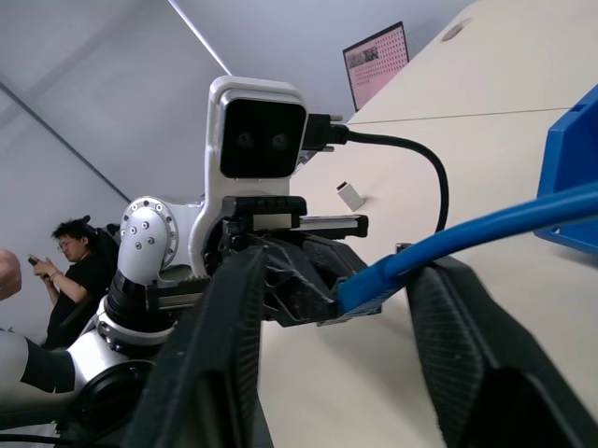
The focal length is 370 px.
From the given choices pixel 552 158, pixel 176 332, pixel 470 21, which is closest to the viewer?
pixel 176 332

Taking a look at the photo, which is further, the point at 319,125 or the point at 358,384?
the point at 358,384

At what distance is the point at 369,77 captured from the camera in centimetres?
104.3

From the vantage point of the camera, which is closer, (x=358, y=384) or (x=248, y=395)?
(x=248, y=395)

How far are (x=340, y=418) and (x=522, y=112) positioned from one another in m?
0.346

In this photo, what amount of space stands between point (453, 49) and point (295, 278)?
2.256ft

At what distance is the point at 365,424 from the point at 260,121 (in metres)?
0.202

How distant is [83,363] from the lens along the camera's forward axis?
0.301 meters

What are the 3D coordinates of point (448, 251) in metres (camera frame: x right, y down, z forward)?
(0.032, 0.006, 0.075)

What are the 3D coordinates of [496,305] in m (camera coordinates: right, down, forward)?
(0.038, 0.015, 0.068)

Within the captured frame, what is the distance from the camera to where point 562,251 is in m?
0.244

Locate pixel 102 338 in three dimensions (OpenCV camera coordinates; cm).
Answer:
(-16.5, 9.8, 31.4)

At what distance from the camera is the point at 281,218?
0.184m

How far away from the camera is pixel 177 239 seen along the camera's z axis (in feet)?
0.914

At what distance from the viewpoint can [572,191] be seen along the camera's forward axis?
2.42 inches

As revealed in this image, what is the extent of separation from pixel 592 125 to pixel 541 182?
0.041 meters

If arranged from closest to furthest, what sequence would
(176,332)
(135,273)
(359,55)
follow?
(176,332), (135,273), (359,55)

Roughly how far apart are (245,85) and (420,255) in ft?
0.386

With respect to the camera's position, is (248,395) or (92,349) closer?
(248,395)

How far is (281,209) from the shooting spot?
18.4cm

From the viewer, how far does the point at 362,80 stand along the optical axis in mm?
1078

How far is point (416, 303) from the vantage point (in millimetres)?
81

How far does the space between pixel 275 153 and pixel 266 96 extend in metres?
0.027
